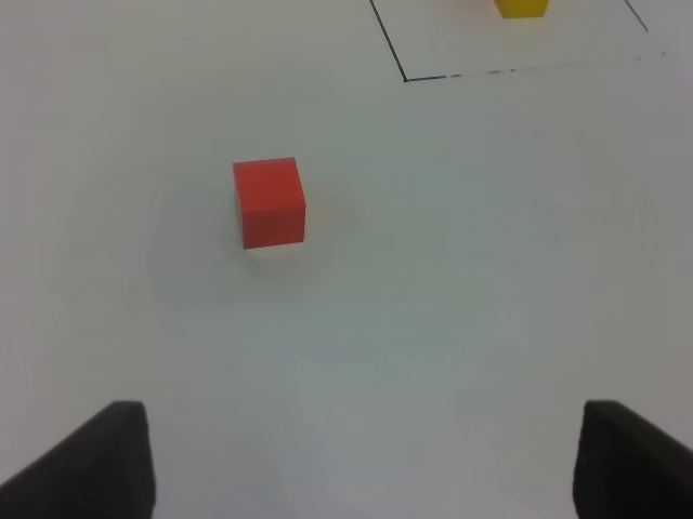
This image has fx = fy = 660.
Would point (658, 357) be more than 0.59m from the camera in this shot? (Y/N)
N
Would point (238, 327) be more than 0.2m from the camera in this shot? (Y/N)
Y
Would point (192, 223) be more than 0.2m from the camera in this shot? (Y/N)
Y
